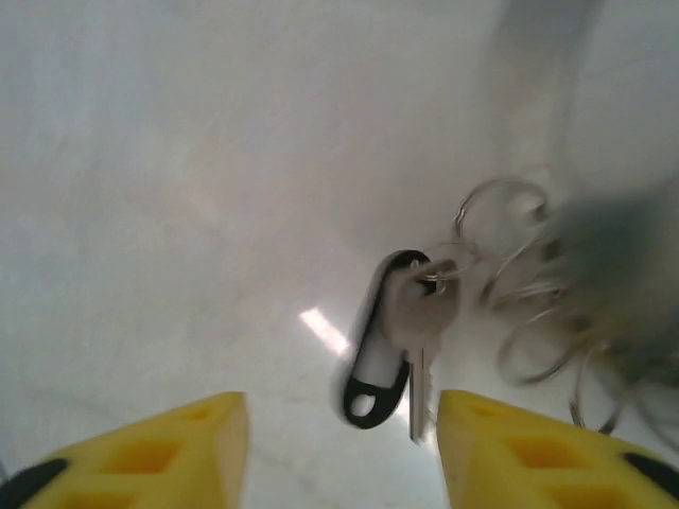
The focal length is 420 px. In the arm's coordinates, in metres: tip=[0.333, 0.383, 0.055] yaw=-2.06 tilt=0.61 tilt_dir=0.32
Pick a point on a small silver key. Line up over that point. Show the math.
Small silver key: at (422, 319)
Going straight down, the gripper lands at: (400, 361)
Error right in the picture ~ 0.007 m
Error up in the picture ~ 0.014 m
Picture right, in the arm's axes = (cos(yaw), sin(yaw)) = (cos(-2.06), sin(-2.06)) = (-0.470, -0.883)
Picture up, in the arm's axes = (-sin(yaw), cos(yaw)) = (0.883, -0.470)
Move = error right * picture right + error up * picture up = 0.007 * (-0.470, -0.883) + 0.014 * (0.883, -0.470) = (0.009, -0.013) m
Target = tip + move = (0.333, 0.383) + (0.009, -0.013) = (0.342, 0.370) m
Length of the move = sqrt(0.009**2 + (-0.013)**2) = 0.016 m
Lined up before the move (within 0.02 m)? 0.016 < 0.02, so yes
